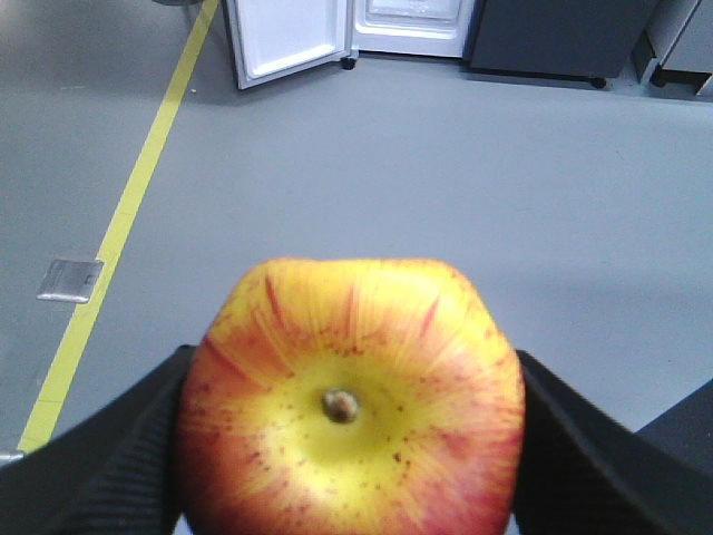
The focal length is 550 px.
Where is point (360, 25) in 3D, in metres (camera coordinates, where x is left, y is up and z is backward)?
(-0.016, 0.720, -1.759)

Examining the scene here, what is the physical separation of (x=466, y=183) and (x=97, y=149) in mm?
1023

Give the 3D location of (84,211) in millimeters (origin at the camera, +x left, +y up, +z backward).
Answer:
(689, 101, -1406)

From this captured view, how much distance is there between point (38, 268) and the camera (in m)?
1.30

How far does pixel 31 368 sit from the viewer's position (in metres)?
1.16

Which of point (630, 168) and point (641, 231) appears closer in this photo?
point (641, 231)

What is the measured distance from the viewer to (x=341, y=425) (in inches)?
3.93

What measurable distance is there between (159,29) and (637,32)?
1512 millimetres

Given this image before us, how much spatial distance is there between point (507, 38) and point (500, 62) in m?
0.09

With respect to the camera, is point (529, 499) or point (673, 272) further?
point (673, 272)

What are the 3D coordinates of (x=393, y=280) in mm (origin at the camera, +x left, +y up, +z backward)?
(-7, -6, -103)

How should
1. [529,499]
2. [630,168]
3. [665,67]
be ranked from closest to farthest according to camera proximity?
[529,499] < [630,168] < [665,67]

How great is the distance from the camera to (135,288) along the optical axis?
1279 mm

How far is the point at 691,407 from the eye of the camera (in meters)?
0.60

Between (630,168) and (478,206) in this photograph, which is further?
(630,168)

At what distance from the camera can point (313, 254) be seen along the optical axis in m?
1.36

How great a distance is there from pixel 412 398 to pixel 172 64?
187.8 cm

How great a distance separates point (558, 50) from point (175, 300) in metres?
1.33

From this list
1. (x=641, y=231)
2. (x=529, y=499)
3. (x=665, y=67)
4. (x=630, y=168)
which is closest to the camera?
(x=529, y=499)

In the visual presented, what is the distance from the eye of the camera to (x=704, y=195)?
1524 mm

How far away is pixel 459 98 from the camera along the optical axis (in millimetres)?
1722

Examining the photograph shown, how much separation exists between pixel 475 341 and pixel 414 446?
0.84 inches

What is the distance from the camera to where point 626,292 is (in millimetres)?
1328
